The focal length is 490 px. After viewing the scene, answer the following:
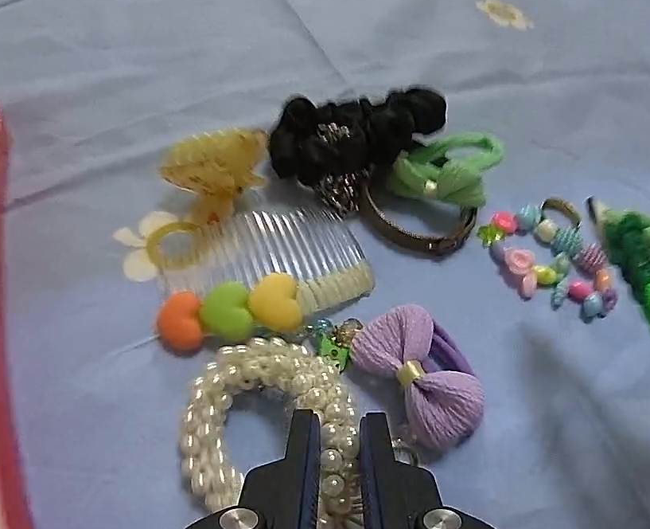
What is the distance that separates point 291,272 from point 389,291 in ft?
0.129

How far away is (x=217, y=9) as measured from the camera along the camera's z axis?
12.11 inches

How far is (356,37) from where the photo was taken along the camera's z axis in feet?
0.993

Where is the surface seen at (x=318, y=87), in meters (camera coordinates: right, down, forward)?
(-0.004, -0.101, 0.267)

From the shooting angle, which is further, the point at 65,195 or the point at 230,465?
the point at 65,195

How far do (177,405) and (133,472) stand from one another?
0.028m

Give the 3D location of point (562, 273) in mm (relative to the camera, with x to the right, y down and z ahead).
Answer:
(106, 3, 201)

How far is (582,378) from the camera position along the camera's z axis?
0.175 metres

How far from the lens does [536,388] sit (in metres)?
0.172

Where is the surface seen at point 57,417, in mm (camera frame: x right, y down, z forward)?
(-94, 52, 148)

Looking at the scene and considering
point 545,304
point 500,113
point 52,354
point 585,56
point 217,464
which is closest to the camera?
point 217,464

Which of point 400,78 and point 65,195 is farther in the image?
point 400,78

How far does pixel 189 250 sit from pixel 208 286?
2.0 centimetres

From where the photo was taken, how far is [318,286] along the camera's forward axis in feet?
0.596

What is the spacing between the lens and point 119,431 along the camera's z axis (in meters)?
0.148

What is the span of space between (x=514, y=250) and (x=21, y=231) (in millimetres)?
222

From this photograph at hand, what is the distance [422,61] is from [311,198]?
146 millimetres

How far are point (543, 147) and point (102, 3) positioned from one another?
32.5cm

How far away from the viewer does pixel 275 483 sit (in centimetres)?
9.0

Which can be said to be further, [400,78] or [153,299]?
[400,78]

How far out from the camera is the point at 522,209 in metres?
0.229

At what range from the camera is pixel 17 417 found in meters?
0.144

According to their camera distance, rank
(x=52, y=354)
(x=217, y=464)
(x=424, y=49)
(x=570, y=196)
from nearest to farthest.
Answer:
1. (x=217, y=464)
2. (x=52, y=354)
3. (x=570, y=196)
4. (x=424, y=49)
